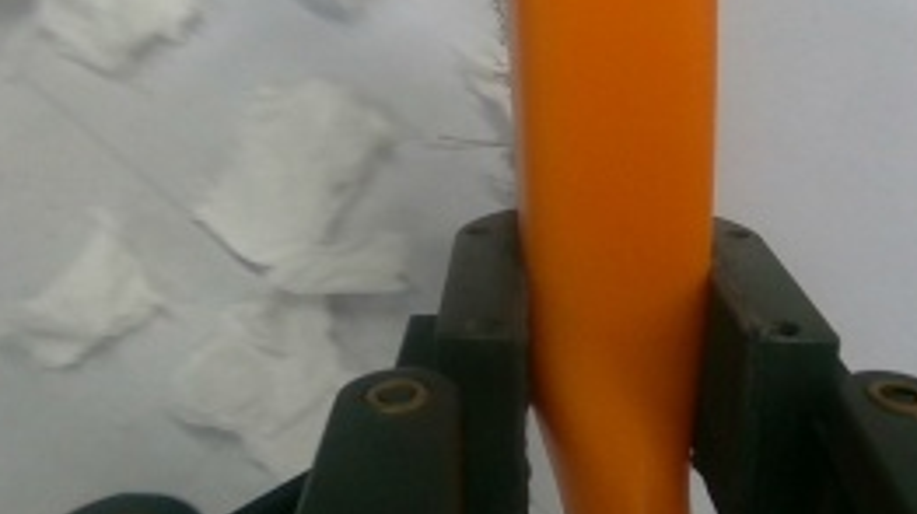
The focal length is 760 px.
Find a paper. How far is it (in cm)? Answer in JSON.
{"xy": [99, 298], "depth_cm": 19.8}
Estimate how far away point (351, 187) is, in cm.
21.4
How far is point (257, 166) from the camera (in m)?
0.214
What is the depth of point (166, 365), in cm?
19.6
